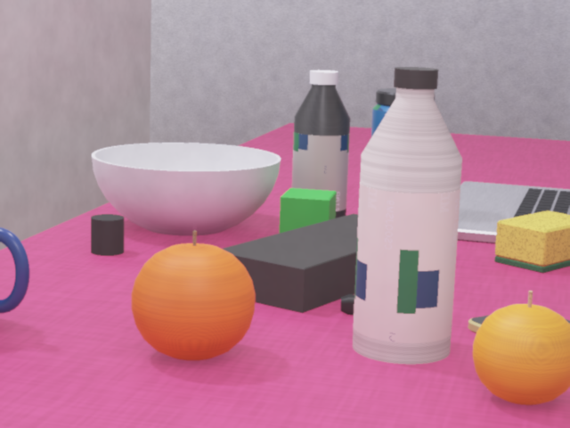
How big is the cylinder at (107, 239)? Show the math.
Actual size ≈ 3.8 cm
Endpoints: (107, 214), (107, 255)
Size in the image = 255 − 214 = 41 px
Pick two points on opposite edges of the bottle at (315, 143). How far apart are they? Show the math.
Actual size ≈ 5.9 cm
Endpoints: (293, 142), (348, 145)
Size in the image = √((348 − 293)² + (145 − 142)²) = 55 px
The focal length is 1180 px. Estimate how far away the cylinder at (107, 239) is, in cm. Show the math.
Distance = focal length × actual size ÷ size in the image = 1180 × 3.8 ÷ 41 = 109.4 cm
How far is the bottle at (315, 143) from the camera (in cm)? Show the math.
Distance = focal length × actual size ÷ size in the image = 1180 × 5.9 ÷ 55 = 126.6 cm
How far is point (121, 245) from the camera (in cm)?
109.7
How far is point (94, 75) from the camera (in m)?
1.959
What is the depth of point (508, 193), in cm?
141.9
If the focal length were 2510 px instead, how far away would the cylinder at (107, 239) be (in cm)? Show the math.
Distance = focal length × actual size ÷ size in the image = 2510 × 3.8 ÷ 41 = 232.6 cm
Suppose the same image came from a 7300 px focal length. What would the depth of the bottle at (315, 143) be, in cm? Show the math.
Distance = focal length × actual size ÷ size in the image = 7300 × 5.9 ÷ 55 = 783.1 cm
